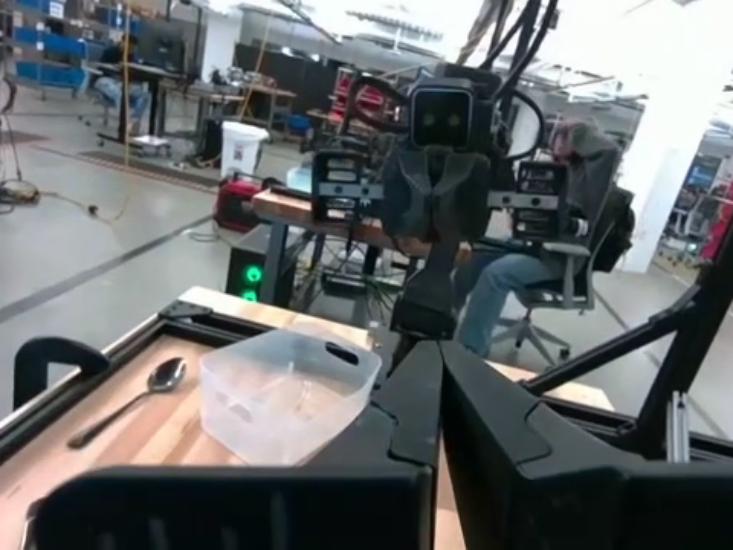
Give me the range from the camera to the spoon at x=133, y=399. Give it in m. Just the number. 0.591
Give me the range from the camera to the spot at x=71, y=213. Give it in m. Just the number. 3.736
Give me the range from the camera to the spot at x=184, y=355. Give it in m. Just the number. 0.702
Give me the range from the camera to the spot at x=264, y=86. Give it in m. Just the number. 5.157
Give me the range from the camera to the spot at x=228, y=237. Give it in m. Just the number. 3.997
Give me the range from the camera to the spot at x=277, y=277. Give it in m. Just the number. 1.988
